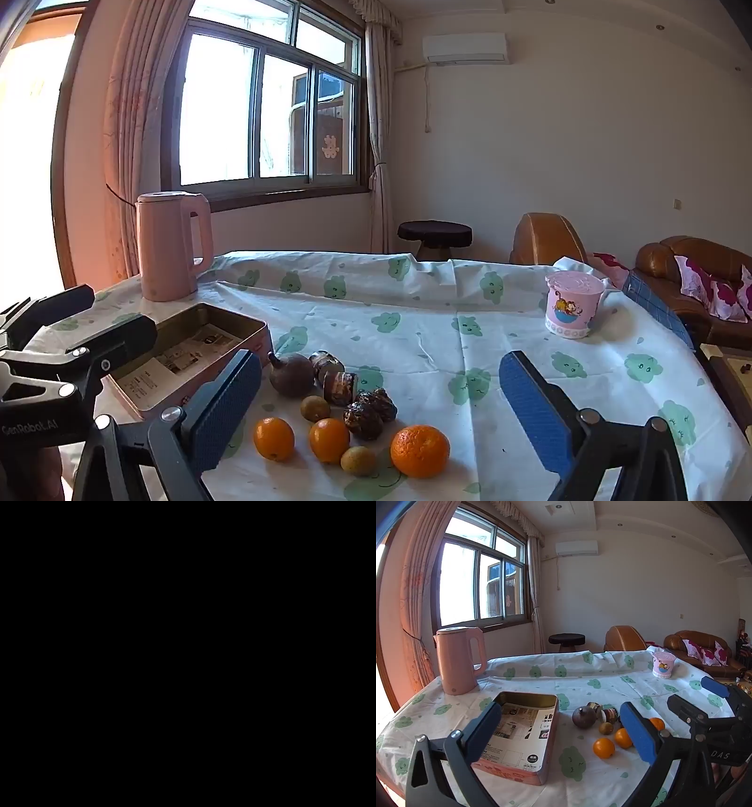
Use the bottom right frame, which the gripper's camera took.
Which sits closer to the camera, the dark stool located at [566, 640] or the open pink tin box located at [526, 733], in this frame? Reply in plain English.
I'd say the open pink tin box.
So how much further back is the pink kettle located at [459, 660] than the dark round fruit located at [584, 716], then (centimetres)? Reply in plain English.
Around 12.1 cm, I think.
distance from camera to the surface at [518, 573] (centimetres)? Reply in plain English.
Its depth is about 204.6 cm.
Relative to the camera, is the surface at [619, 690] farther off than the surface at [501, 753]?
Yes
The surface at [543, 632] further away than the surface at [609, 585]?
Yes
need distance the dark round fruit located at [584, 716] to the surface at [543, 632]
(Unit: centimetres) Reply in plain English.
That's roughly 254.8 cm.
